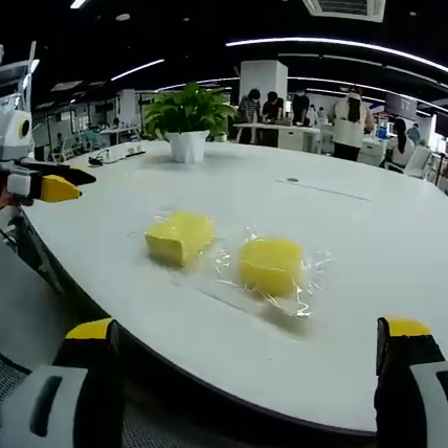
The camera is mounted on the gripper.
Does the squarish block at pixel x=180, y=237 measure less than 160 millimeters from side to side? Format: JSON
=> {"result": true}
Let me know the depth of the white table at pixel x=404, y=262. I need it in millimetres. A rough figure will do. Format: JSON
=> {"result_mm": 313}
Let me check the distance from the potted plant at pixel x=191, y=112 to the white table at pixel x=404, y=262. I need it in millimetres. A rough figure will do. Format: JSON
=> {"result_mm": 791}
